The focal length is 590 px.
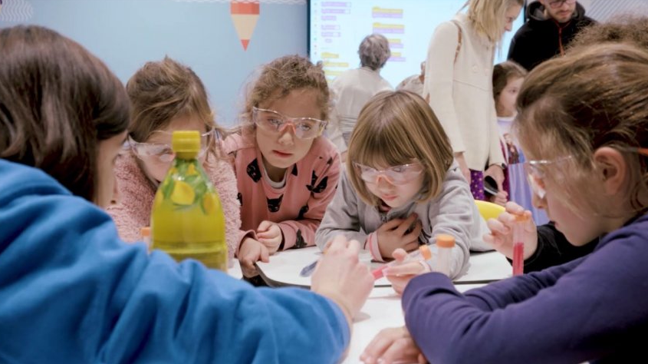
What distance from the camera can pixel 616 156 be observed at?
0.69m

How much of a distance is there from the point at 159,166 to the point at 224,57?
10.2ft

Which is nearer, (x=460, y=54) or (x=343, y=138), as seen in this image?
(x=460, y=54)

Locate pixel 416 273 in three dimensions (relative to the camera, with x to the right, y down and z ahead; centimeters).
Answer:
(17, 17, 107)

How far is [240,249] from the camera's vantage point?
148 centimetres

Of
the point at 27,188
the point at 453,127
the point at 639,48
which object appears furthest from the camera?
the point at 453,127

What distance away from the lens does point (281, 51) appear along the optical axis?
4377mm

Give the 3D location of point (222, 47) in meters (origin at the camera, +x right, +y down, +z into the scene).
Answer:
(-0.74, -0.99, 4.31)

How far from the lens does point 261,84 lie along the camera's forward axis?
68.1 inches

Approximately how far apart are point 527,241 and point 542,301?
58 centimetres

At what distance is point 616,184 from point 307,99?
3.59ft

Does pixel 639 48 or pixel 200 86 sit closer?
pixel 639 48

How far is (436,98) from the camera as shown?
2586mm

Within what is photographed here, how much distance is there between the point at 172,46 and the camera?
4262 mm

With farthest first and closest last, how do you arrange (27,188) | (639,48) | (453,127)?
(453,127), (639,48), (27,188)

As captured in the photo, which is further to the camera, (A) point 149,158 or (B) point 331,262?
(A) point 149,158

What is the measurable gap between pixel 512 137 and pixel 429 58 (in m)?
1.77

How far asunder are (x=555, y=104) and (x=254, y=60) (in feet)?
12.4

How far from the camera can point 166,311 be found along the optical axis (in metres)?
0.55

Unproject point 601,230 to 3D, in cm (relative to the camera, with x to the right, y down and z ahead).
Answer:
(37, 6, 77)

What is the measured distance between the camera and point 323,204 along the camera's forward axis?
72.4 inches

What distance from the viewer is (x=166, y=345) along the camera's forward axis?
1.84 feet

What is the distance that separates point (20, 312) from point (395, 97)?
1073mm
